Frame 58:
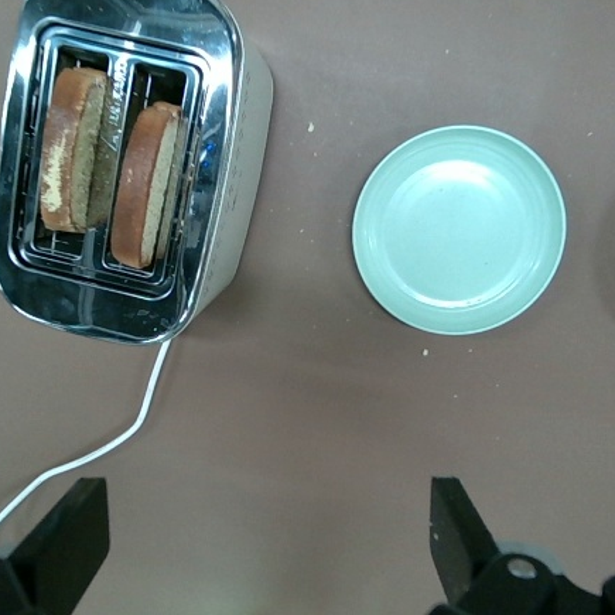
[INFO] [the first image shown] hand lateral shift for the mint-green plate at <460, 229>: 6.3 inches right
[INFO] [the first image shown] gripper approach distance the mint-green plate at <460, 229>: 14.9 inches
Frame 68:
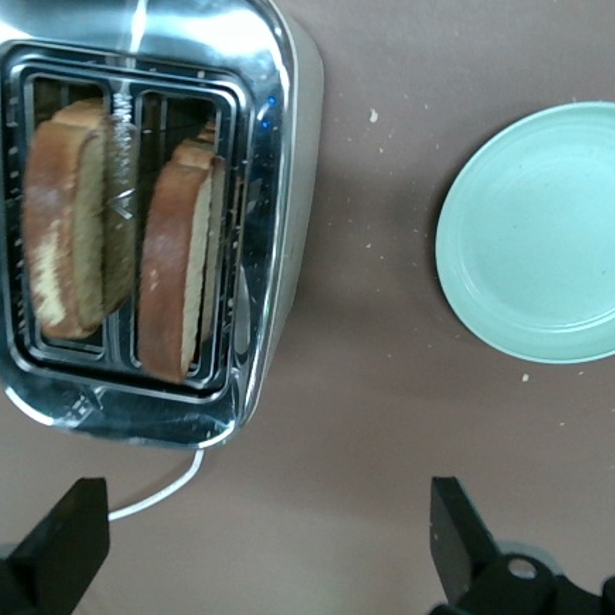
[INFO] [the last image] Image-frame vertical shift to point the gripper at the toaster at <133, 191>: up
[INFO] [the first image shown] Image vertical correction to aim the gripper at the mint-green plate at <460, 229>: up
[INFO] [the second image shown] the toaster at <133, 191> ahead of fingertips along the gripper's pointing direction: 4.1 inches
